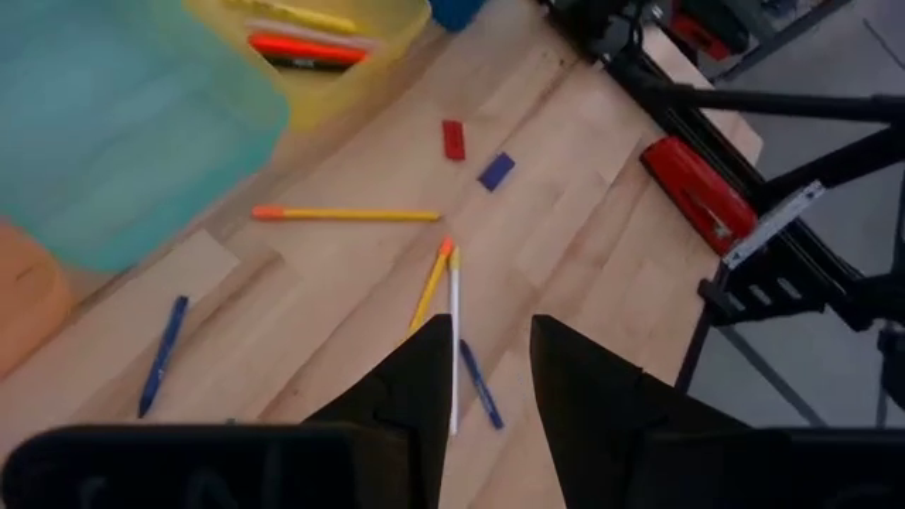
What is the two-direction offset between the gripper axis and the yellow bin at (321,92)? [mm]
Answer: left by 131, up by 56
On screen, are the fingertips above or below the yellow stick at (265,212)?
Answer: below
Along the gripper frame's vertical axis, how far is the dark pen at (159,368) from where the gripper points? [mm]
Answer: down by 127
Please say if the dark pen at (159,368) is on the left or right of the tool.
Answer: left
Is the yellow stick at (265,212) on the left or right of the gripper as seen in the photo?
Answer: left
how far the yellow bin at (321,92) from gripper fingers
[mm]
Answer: 365
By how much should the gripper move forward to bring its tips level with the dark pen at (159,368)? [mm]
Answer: 179
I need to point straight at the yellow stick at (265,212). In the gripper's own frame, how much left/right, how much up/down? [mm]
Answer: left by 172, down by 40
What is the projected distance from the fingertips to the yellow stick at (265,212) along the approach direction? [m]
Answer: 0.279
